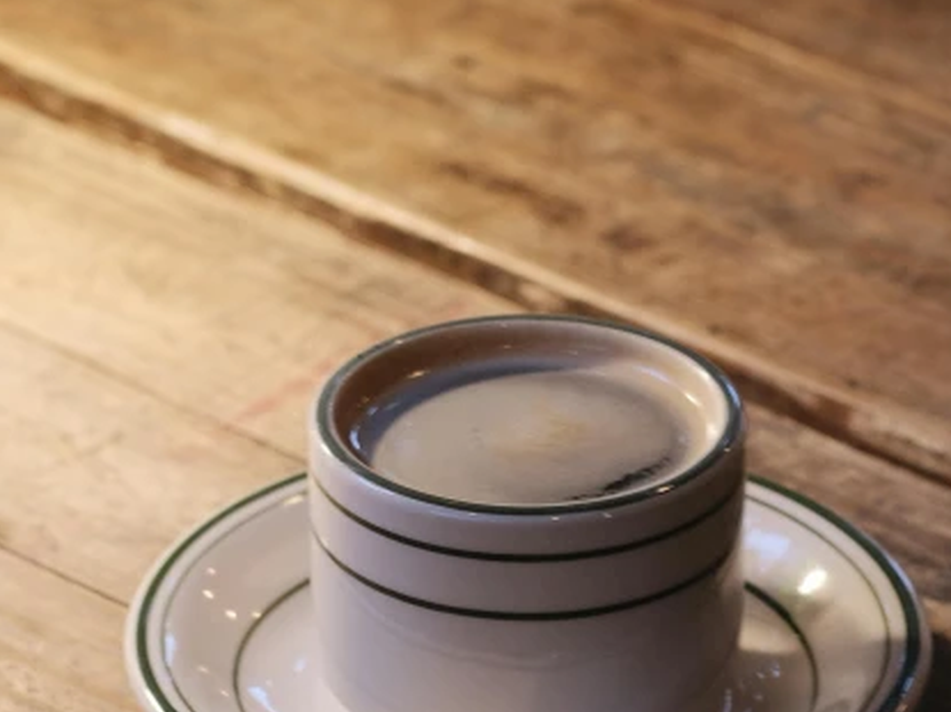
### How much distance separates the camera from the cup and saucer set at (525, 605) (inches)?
23.6

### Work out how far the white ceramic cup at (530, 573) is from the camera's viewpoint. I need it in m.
0.597

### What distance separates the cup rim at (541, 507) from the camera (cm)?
59.4

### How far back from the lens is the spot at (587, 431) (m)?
0.623

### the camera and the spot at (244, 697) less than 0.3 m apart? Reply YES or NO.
NO

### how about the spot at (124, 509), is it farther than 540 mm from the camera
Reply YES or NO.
YES

